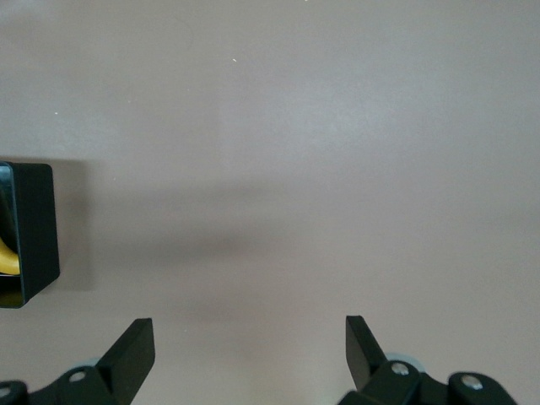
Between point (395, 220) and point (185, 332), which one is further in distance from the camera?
point (185, 332)

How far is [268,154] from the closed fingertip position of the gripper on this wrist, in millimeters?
444

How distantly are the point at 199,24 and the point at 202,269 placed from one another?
0.438 metres

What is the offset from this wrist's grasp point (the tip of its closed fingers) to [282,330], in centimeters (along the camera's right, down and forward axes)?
(3.1, 18.9, 47.7)

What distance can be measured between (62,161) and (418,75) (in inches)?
25.69

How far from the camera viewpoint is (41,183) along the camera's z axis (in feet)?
1.863

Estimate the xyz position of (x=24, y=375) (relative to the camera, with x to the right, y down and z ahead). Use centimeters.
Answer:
(-52.4, 36.2, 68.5)

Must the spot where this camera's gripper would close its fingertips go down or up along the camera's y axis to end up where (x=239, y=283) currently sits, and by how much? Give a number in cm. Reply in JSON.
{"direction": "down", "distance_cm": 9.3}

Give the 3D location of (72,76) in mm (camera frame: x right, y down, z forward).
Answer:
(-355, -226, 573)

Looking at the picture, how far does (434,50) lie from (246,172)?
1.242 ft

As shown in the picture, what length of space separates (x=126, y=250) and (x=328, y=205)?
0.393 metres

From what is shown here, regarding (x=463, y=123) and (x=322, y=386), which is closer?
(x=463, y=123)

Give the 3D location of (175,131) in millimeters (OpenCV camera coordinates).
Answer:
(-172, -130, 582)

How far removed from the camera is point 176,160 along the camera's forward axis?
592mm

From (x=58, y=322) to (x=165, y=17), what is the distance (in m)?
0.625

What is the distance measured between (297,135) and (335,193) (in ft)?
0.408

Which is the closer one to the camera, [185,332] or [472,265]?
[472,265]

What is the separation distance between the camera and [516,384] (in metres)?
0.639

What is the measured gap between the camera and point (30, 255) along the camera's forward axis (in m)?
0.544

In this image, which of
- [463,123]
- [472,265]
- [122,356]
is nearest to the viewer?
[122,356]

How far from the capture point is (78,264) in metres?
0.636

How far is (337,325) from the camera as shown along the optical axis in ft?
2.078

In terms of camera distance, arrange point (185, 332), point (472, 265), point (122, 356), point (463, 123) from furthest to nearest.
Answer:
1. point (185, 332)
2. point (472, 265)
3. point (463, 123)
4. point (122, 356)

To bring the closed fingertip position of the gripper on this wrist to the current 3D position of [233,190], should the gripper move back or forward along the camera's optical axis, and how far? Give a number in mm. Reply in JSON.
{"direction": "forward", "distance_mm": 433}

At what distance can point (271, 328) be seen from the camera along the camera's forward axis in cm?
64.1

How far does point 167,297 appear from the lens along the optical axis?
2.095 ft

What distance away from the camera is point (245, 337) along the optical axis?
64.8cm
